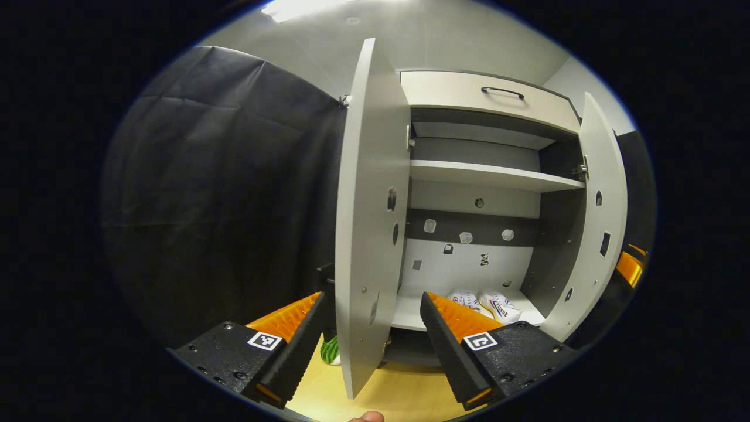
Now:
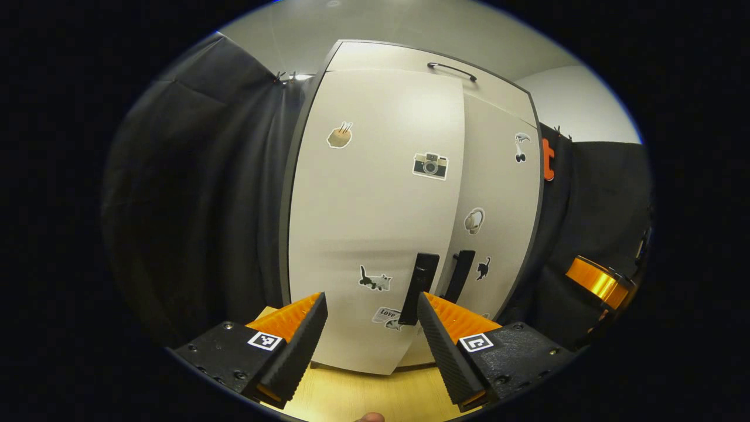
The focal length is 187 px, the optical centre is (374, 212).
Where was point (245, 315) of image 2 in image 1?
hidden
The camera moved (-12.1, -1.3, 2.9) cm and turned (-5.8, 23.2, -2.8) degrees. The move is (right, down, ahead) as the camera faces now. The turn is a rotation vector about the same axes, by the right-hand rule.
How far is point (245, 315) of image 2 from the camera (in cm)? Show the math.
In image 1: hidden, so can't triangulate
Depth by eye ≈ 53.7 cm
